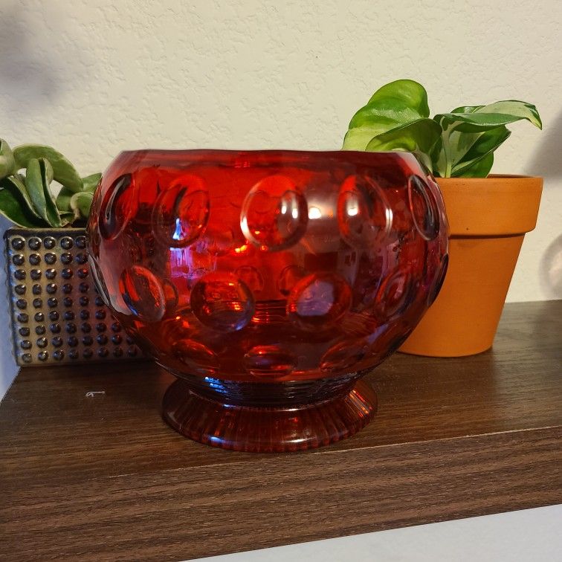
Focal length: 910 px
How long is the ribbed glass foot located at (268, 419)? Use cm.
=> 9.7 cm.
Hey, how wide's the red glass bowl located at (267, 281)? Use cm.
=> 15.2 cm.
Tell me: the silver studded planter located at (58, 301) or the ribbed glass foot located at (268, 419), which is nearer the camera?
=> The ribbed glass foot.
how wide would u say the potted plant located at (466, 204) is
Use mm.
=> 115 mm.
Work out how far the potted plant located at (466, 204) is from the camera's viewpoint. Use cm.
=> 51.3 cm.
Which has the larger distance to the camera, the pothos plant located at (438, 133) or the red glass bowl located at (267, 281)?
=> The pothos plant.
